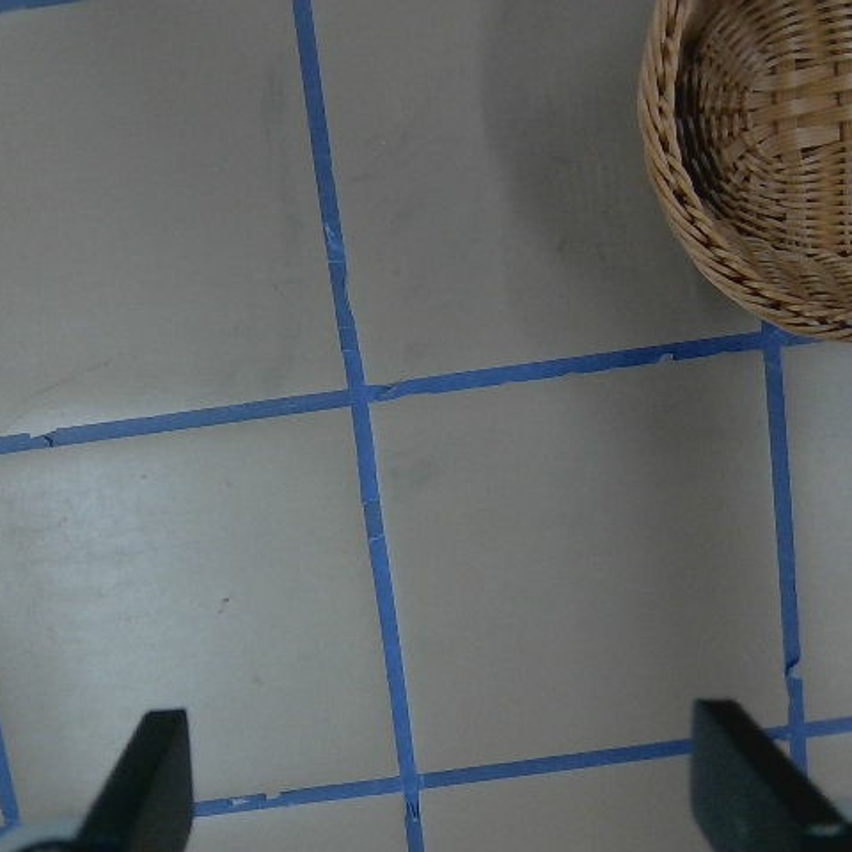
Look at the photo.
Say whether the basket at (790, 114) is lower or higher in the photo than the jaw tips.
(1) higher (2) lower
1
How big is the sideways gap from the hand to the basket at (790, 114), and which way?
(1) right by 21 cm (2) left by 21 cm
1
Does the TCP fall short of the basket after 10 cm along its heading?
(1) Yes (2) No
1
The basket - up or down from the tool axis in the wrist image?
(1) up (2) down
1
